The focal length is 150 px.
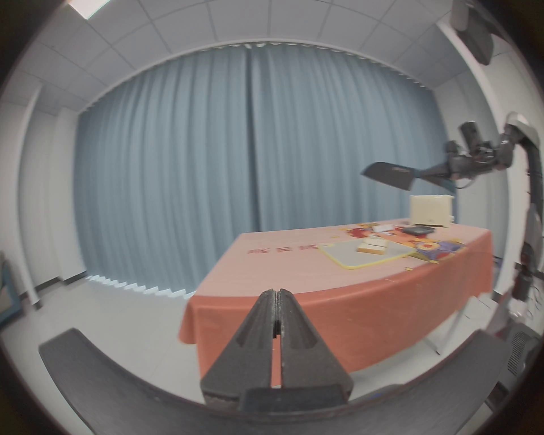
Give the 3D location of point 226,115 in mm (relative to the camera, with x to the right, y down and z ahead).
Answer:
(-412, -931, 1166)

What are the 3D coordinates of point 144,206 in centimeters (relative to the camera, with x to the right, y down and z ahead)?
(-128.6, -9.5, 121.3)

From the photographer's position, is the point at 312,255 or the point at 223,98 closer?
the point at 312,255

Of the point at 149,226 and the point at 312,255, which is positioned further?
the point at 149,226

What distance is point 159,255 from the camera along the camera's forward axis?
50.43 inches

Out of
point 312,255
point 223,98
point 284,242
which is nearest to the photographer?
point 312,255

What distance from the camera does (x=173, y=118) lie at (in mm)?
1158

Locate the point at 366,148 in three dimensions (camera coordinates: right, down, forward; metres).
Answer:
(0.966, -0.690, 1.262)

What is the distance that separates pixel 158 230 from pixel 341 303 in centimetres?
162.3

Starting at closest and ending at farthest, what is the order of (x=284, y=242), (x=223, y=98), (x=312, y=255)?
(x=312, y=255) → (x=284, y=242) → (x=223, y=98)

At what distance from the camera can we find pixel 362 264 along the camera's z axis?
0.991ft

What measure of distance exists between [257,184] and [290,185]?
295 millimetres

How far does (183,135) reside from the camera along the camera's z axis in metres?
1.160

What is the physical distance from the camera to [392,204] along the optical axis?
1312 mm

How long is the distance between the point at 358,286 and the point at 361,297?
0.027 meters

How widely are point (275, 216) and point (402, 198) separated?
1.446 m

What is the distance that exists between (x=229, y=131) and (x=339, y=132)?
1.038 meters

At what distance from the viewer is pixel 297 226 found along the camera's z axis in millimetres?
1318

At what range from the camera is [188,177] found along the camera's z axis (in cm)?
122.6

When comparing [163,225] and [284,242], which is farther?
[163,225]

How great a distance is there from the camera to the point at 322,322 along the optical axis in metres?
0.193

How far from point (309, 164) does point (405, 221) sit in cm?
88.9

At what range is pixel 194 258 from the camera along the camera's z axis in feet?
4.300
